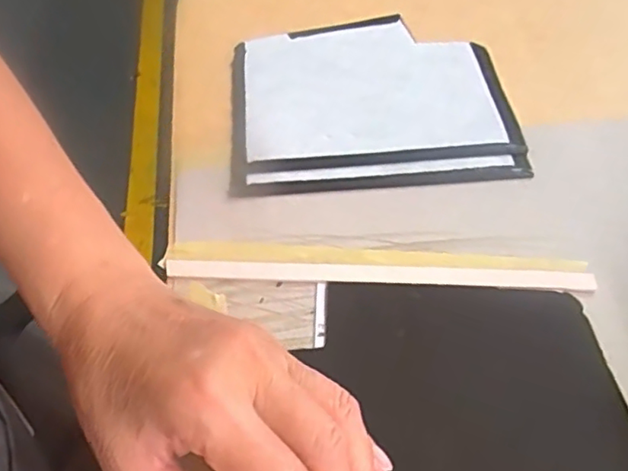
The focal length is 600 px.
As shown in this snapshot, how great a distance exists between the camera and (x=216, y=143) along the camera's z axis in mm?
368

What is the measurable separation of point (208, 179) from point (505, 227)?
170 millimetres

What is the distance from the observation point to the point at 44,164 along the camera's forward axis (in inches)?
10.91

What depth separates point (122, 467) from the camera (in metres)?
0.223

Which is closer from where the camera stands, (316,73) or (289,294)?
(289,294)

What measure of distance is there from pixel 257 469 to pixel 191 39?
318 mm

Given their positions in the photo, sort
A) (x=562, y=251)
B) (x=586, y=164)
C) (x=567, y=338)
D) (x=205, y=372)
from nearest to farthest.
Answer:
(x=205, y=372), (x=567, y=338), (x=562, y=251), (x=586, y=164)

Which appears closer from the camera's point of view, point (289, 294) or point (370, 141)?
point (289, 294)

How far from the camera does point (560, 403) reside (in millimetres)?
270

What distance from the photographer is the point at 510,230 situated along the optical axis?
1.068 feet

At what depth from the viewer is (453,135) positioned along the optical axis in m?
0.362

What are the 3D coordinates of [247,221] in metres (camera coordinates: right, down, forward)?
(-0.037, -0.008, 0.331)

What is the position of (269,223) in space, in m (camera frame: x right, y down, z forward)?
(-0.025, -0.007, 0.330)

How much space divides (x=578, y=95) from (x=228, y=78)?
24.8 cm

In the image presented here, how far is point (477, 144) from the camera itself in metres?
0.357

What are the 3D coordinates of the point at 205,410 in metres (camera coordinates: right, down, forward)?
(-0.037, 0.059, 0.202)

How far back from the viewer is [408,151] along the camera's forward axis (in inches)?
14.02

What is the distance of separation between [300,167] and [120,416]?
180mm

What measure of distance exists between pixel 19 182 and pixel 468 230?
0.739 ft

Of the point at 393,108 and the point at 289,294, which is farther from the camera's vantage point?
the point at 393,108

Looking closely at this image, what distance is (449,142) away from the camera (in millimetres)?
360

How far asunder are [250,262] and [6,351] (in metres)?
0.173

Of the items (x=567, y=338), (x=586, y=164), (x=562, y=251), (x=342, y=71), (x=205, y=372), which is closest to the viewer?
(x=205, y=372)
